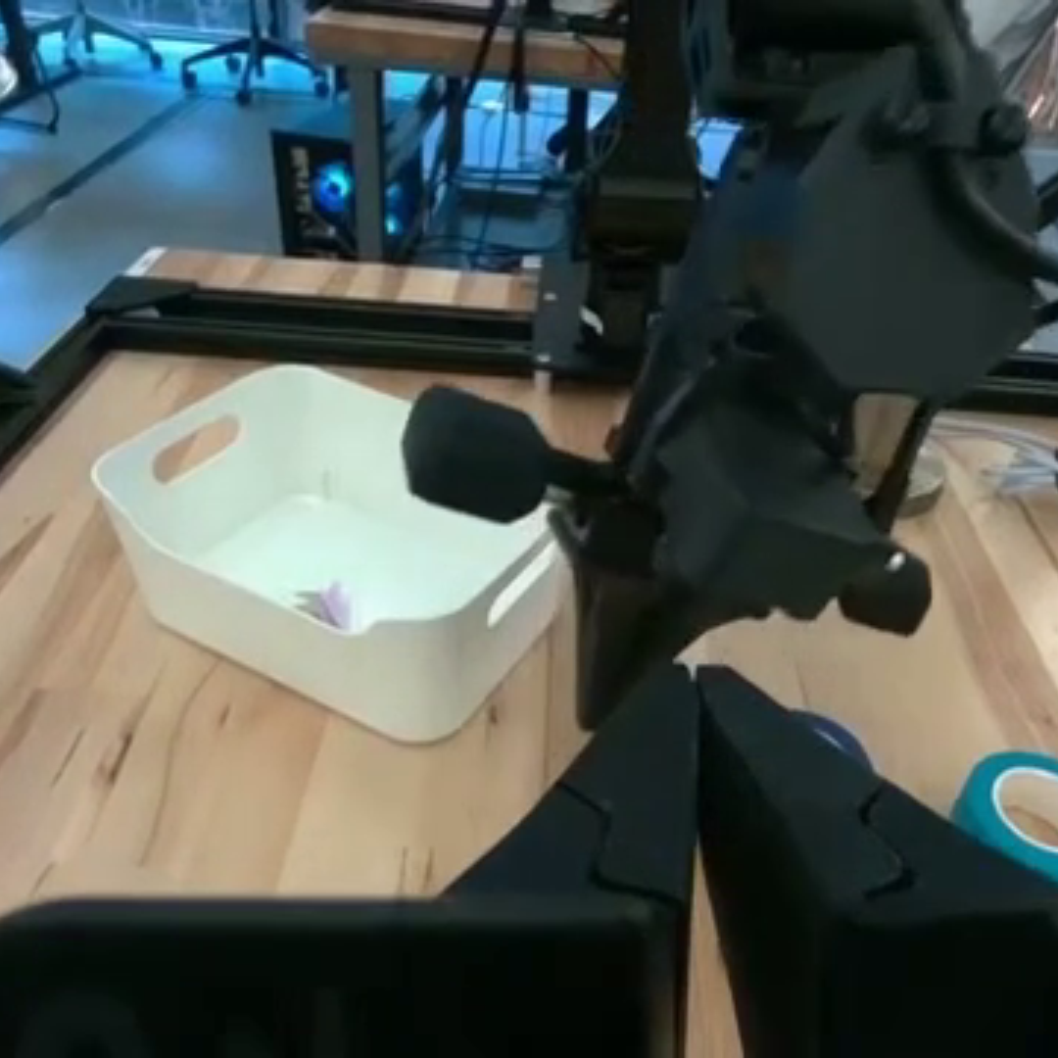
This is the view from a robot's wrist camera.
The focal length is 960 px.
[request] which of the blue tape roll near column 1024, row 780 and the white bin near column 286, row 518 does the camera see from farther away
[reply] white bin
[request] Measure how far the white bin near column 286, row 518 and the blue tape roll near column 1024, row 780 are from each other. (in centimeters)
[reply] 39.2
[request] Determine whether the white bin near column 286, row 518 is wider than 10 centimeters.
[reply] Yep.
